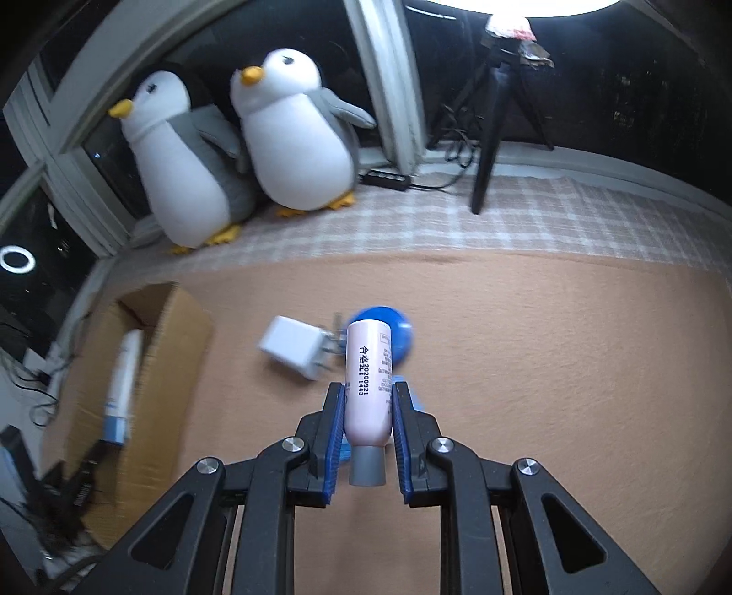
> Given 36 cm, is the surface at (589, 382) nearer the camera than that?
Yes.
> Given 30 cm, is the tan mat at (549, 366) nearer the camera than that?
Yes.
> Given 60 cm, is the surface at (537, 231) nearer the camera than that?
Yes.
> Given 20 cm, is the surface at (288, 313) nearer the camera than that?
No.
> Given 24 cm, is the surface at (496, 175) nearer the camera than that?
No.
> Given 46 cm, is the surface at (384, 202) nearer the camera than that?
Yes.
